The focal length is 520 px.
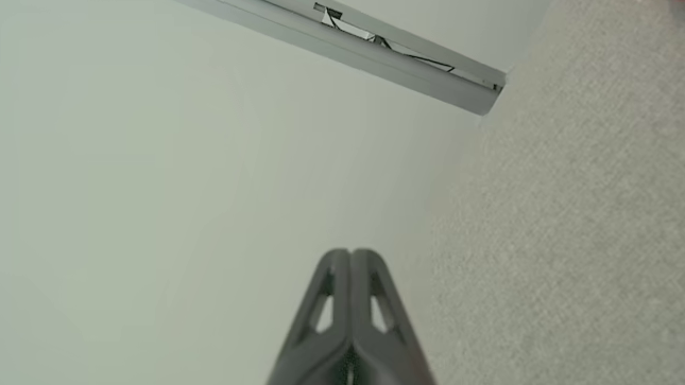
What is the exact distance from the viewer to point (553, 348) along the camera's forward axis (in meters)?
0.219

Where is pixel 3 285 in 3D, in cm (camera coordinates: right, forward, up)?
(-59.1, 90.4, -16.3)

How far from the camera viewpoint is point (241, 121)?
0.723 meters

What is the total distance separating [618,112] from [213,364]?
0.938 meters

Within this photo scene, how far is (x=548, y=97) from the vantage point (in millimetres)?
311

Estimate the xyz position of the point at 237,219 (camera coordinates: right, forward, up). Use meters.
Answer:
(-0.164, 0.813, -0.041)

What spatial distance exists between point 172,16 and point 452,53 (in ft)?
1.137

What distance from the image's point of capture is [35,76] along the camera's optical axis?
0.699 metres

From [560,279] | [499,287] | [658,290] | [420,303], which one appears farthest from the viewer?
[420,303]

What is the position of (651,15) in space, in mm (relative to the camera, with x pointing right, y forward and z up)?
(141, 240, 81)

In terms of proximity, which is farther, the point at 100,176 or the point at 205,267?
the point at 205,267

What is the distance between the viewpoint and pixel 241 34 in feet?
2.171

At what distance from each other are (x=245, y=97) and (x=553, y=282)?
547 millimetres

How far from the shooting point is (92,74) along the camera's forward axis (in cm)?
69.5

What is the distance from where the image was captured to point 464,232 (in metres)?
0.352

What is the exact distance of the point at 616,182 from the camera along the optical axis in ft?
0.720

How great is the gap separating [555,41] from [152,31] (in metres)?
0.504

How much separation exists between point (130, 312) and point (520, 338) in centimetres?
85.0

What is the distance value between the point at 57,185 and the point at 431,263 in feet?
2.087

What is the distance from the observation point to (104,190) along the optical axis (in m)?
0.790

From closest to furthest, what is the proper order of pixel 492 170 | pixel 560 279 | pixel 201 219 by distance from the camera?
pixel 560 279 → pixel 492 170 → pixel 201 219

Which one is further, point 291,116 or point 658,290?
point 291,116

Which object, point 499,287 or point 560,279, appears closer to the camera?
point 560,279
